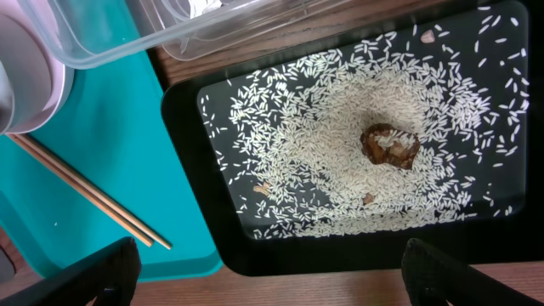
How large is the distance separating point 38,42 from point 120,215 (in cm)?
19.1

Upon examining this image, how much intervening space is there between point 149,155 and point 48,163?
128mm

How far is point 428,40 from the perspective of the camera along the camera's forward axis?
0.19 m

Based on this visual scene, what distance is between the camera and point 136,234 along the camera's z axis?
320mm

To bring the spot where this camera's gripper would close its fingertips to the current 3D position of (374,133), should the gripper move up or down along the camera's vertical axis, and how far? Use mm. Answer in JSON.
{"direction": "up", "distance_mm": 48}

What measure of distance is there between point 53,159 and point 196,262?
0.20 m

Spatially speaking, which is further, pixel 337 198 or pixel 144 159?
pixel 144 159

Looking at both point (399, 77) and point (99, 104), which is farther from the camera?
point (99, 104)

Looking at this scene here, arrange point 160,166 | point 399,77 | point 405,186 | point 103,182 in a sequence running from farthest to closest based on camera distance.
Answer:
point 103,182 → point 160,166 → point 405,186 → point 399,77

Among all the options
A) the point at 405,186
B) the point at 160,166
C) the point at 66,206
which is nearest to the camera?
the point at 405,186

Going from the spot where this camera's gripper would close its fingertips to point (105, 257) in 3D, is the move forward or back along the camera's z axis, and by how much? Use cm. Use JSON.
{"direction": "back", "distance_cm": 1.8}

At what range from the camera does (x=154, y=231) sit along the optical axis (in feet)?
1.05

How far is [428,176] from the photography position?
0.23m

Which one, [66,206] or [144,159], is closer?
[144,159]

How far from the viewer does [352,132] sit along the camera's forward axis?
22.6 centimetres

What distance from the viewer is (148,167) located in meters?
0.29

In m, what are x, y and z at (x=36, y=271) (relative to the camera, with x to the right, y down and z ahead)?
(-0.317, 0.163, 0.372)

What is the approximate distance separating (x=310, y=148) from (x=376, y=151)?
0.06 metres

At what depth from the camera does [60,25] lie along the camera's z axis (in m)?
0.22

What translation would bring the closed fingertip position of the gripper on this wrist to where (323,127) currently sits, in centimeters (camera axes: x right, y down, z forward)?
(4.5, -5.5, 13.5)

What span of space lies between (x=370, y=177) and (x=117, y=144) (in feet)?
0.82

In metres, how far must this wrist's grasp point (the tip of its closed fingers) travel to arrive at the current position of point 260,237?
0.20

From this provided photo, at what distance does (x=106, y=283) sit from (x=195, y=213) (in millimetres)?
224

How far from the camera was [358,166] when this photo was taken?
23.6 centimetres

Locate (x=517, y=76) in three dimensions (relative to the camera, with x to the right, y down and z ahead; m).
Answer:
(0.172, -0.052, 0.190)

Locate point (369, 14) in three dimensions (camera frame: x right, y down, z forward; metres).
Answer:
(0.071, -0.099, 0.196)

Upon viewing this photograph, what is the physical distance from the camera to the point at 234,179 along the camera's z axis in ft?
0.88
